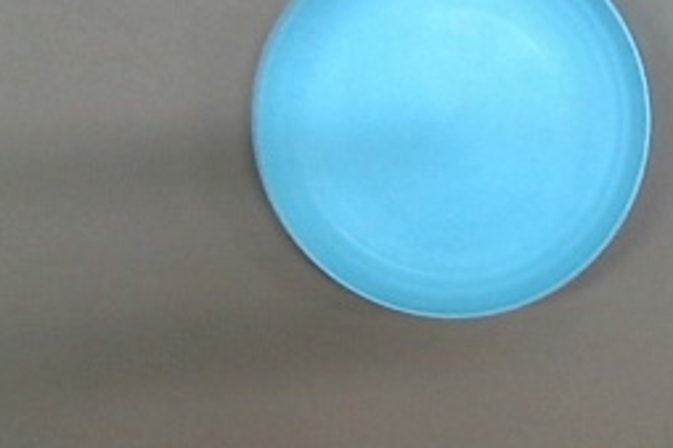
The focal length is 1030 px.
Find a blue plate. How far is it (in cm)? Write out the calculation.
Location: (451, 91)
Endpoints: (255, 120), (650, 120)
Span in pixels = 650 - 255 = 395 px
Actual span ≈ 20.5 cm
Depth = focal length × actual span / span in pixels = 1030 × 20.5 / 395 = 53.5 cm
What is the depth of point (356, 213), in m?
0.548
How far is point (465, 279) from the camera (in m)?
0.553
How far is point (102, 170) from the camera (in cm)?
54.9
